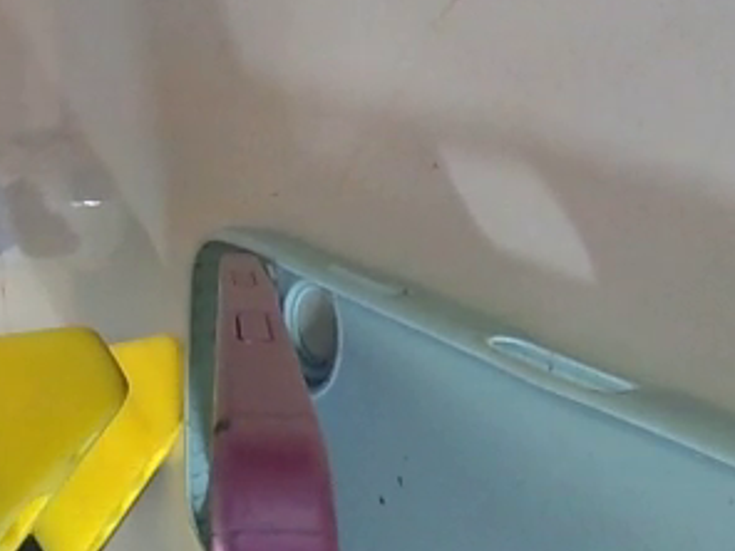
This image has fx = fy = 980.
distance camera the point at column 512, row 53
Answer in centimeters.
Answer:
About 14.0 cm.
Give me the range from the camera to the point at column 284, row 194. Answer in centimeters.
Answer:
About 19.1 cm.
What's the 3D distance the point at column 284, row 194 to the point at column 160, row 147? Answer in centimeters.
Answer:
About 5.9 cm.
How much further away from here is the point at column 398, row 457 than the point at column 527, row 544? Answer in centimeters.
Answer:
About 2.3 cm.
Which is farther away in this picture, the point at column 366, row 78 or the point at column 674, row 309?
Answer:
The point at column 366, row 78.
Judging from the image, how far is the point at column 674, row 309 from the point at column 366, row 78? Answer in centimeters.
Answer:
About 7.0 cm.
What is the Euclidean distance between the point at column 512, row 53 and the point at column 398, row 457? Answer in centimeters.
Answer:
About 6.7 cm.
